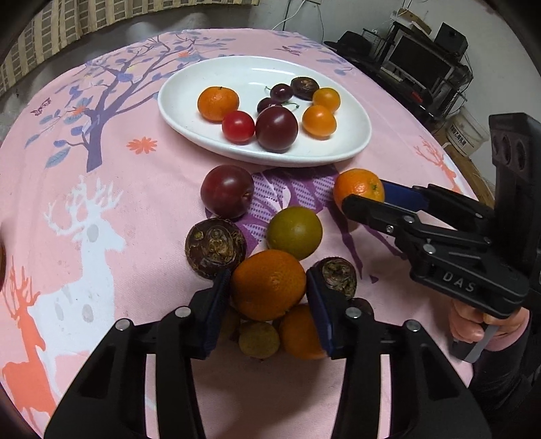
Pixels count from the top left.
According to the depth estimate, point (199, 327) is 3 inches from the camera.
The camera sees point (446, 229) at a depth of 3 inches.
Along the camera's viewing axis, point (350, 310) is 3 inches out.
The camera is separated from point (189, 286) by 5 inches.
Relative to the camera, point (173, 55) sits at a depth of 11 inches.
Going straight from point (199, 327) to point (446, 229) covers 5 inches.
